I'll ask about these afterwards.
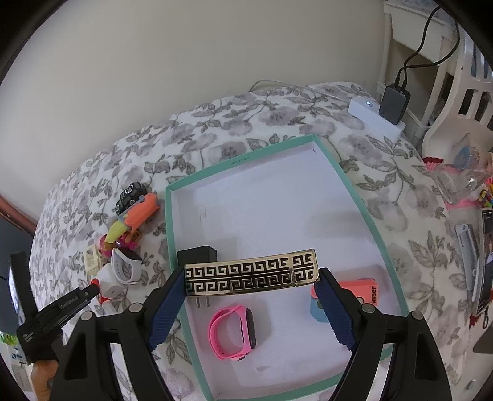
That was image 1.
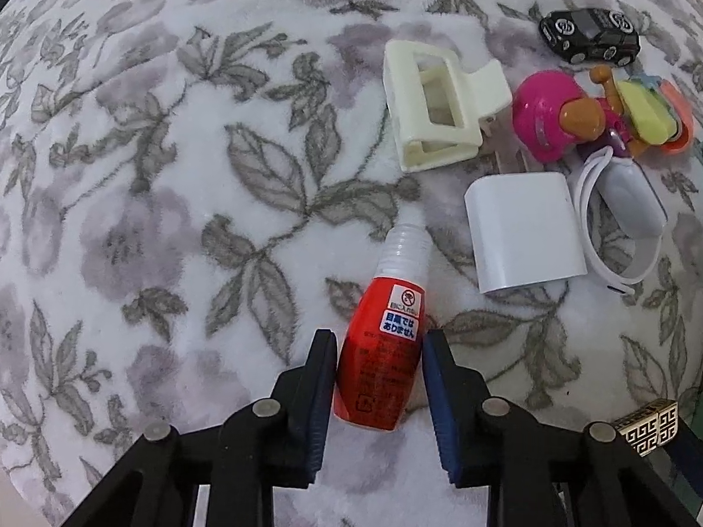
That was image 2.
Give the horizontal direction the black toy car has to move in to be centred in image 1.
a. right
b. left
a
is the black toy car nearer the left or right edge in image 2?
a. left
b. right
b
